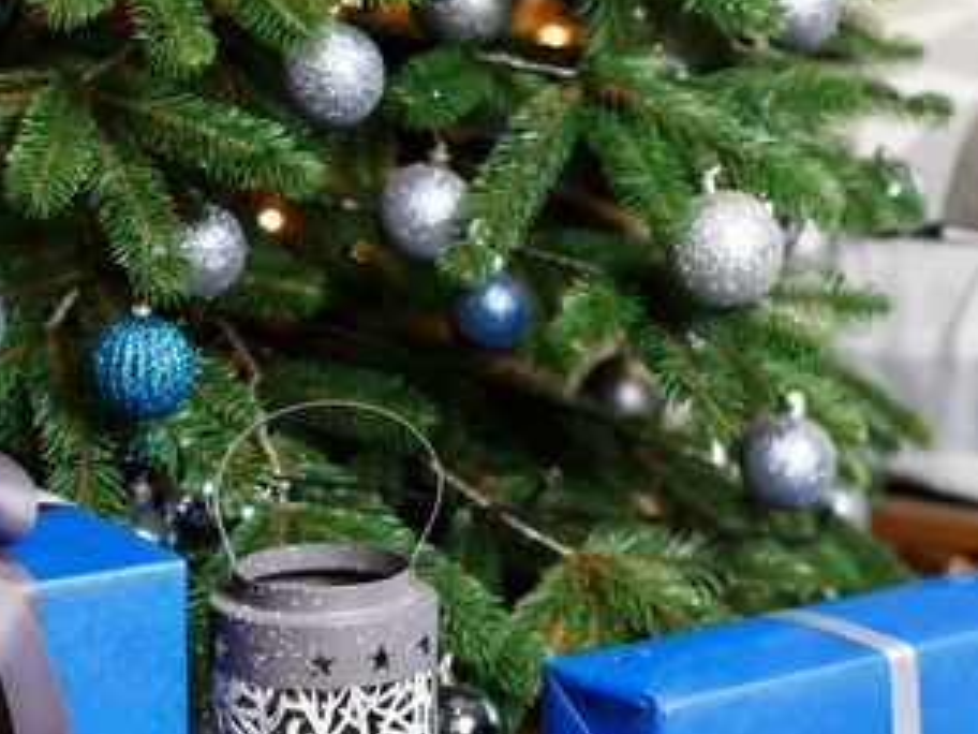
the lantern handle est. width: 0.3 ft
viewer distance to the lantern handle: 5.9 ft
